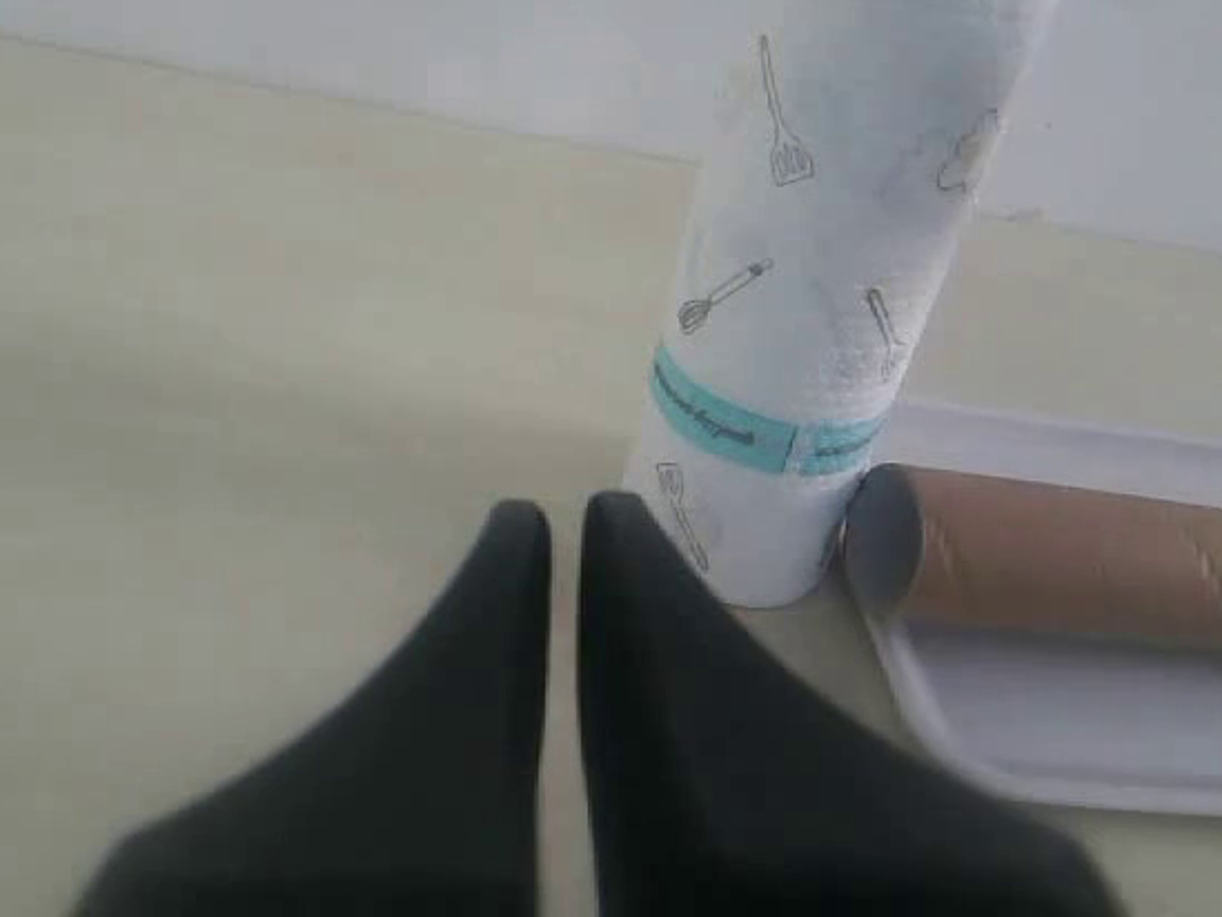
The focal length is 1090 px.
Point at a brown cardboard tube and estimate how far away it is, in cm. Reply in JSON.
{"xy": [1082, 561], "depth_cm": 35.3}
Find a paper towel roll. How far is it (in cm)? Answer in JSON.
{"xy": [860, 228], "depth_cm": 29.8}
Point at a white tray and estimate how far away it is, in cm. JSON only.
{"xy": [1060, 728], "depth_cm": 35.5}
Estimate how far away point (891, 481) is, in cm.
37.2
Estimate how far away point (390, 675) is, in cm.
7.8
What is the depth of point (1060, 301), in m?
0.63
